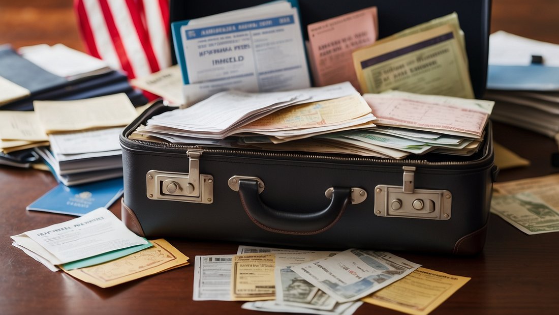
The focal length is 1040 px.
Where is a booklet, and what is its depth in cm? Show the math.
Location: (243, 51)
Edges: (177, 60), (303, 42)
Apparent span = sqrt((303 - 177)^2 + (60 - 42)^2) = 127 px
Actual span ≈ 16.9 cm
Depth = focal length * actual span / apparent span = 1040 * 16.9 / 127 = 138.4 cm
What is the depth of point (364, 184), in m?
1.158
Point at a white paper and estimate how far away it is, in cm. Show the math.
Location: (80, 237)
Edges: (17, 243), (144, 238)
Apparent span = sqrt((144 - 17)^2 + (243 - 238)^2) = 127 px
Actual span ≈ 14.6 cm
Depth = focal length * actual span / apparent span = 1040 * 14.6 / 127 = 119.6 cm
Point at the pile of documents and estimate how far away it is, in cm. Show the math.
Location: (327, 121)
Edges: (140, 126), (485, 121)
Apparent span = sqrt((485 - 140)^2 + (126 - 121)^2) = 345 px
Actual span ≈ 39.7 cm
Depth = focal length * actual span / apparent span = 1040 * 39.7 / 345 = 119.7 cm
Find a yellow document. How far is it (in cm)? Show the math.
Location: (312, 114)
Edges: (242, 128), (368, 106)
Apparent span = sqrt((368 - 242)^2 + (128 - 106)^2) = 128 px
Actual span ≈ 15.0 cm
Depth = focal length * actual span / apparent span = 1040 * 15.0 / 128 = 121.9 cm
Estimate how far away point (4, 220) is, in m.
1.244
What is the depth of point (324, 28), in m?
1.434
